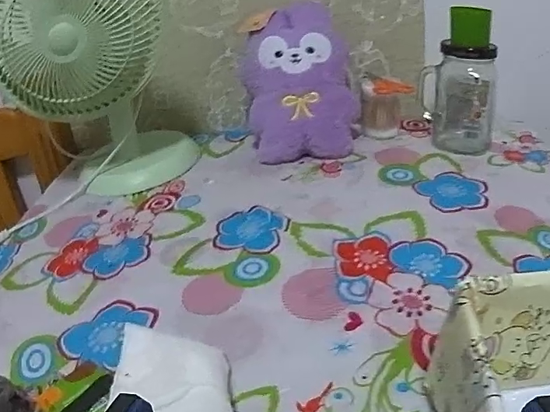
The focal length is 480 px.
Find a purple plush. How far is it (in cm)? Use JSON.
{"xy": [302, 109], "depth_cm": 55.2}
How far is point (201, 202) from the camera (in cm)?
51.5
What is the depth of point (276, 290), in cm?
38.9
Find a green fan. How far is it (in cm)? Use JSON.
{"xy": [73, 14], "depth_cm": 37.7}
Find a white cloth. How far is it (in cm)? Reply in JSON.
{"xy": [176, 375], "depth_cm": 27.0}
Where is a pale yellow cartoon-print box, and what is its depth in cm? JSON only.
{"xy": [527, 330], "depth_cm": 24.8}
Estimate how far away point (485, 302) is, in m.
0.234
